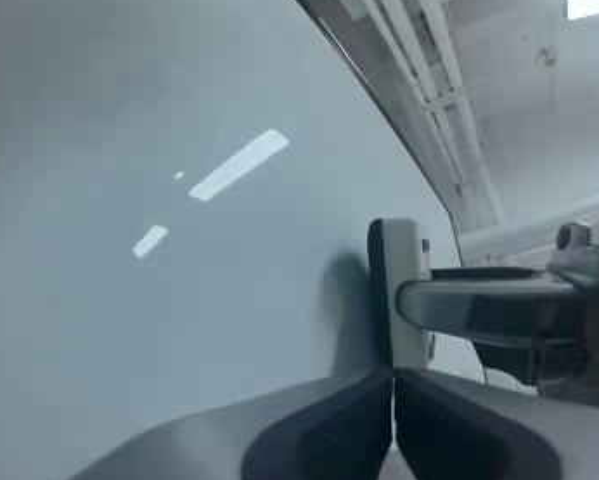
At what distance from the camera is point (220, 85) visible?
14.0 cm

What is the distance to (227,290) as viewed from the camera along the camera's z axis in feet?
0.386

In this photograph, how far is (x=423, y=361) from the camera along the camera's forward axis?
0.480 ft

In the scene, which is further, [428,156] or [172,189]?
[428,156]

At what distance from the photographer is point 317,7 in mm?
1172

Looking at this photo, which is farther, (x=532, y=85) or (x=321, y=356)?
(x=532, y=85)

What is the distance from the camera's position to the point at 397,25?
102.7 cm

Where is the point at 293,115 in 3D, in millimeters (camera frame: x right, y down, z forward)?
(-8, -90, 186)

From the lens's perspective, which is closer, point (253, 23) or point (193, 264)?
point (193, 264)

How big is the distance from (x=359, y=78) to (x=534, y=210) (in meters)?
2.500

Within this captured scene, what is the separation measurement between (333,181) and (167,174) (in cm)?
12.8

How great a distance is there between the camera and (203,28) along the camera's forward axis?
13.5 centimetres

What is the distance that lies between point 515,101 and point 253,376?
10.198 feet

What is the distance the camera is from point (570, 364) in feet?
0.271

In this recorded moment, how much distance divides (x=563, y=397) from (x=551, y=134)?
3233 millimetres

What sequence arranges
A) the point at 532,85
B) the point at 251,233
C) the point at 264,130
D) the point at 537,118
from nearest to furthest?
the point at 251,233, the point at 264,130, the point at 532,85, the point at 537,118

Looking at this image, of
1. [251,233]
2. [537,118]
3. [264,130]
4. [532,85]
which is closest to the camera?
[251,233]

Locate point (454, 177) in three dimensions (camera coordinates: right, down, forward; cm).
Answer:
(142.4, -61.3, 212.2)

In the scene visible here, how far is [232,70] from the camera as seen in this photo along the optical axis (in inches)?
5.84

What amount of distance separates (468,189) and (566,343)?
2580 millimetres

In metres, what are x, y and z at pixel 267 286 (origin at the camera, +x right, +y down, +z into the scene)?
(-0.016, 0.023, 0.134)

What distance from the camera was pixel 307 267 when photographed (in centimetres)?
15.9

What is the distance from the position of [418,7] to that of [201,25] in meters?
1.498
